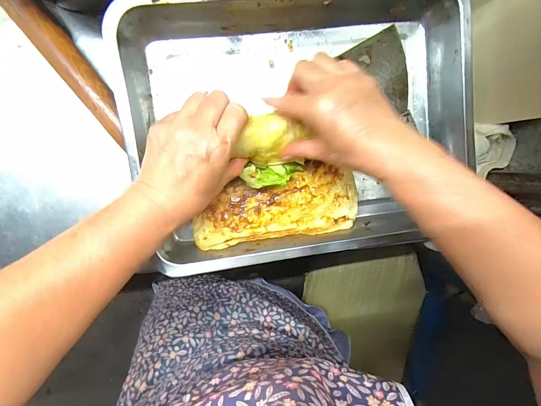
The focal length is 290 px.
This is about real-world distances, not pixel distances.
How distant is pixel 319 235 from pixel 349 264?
49.1 centimetres

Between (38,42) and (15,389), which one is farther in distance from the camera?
(38,42)

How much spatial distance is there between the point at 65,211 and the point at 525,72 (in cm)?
52.1

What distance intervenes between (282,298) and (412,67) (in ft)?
1.791

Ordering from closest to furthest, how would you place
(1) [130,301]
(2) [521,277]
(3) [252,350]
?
(2) [521,277] → (3) [252,350] → (1) [130,301]

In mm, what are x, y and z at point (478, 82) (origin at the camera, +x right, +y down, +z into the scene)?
(247, -144, 349)

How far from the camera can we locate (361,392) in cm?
23.5

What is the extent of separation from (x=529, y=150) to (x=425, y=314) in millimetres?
631

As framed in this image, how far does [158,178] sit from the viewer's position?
0.832ft

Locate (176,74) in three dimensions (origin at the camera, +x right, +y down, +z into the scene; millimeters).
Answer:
(-110, -150, 342)

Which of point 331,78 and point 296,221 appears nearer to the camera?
point 331,78

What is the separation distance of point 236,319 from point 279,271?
59.1 centimetres

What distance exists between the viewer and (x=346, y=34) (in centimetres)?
34.8

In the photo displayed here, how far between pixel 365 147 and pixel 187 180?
15.6 cm

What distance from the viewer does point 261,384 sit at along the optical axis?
206mm

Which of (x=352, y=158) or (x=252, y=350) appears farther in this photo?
(x=252, y=350)

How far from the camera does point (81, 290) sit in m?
0.208

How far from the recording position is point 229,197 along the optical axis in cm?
35.9

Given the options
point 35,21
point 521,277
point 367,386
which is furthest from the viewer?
point 35,21

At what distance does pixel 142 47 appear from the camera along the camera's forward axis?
1.026 feet

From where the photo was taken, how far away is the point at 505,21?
0.309 meters

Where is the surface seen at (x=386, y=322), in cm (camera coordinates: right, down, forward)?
(34.5, 35.6, 87.4)

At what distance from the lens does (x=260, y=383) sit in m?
0.208
